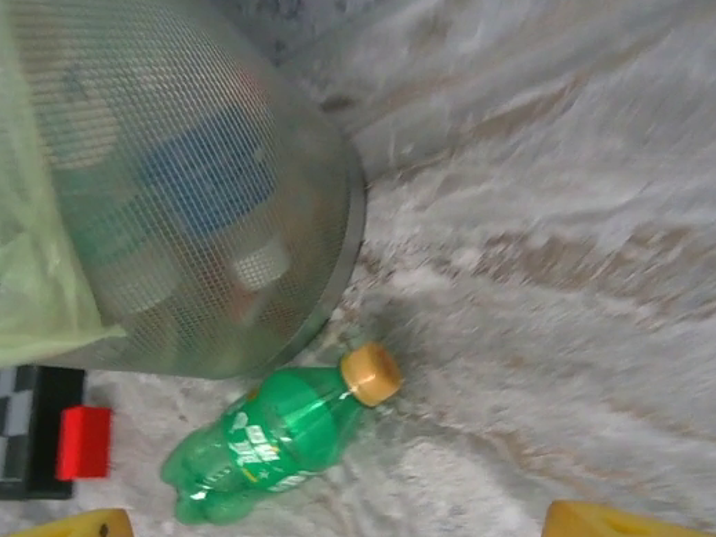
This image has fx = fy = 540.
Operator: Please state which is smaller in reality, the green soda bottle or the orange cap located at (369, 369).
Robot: The orange cap.
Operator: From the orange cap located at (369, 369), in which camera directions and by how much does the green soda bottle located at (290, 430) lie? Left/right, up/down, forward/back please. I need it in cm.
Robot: 4.0 centimetres to the left, 3.2 centimetres down, 0.9 centimetres forward.
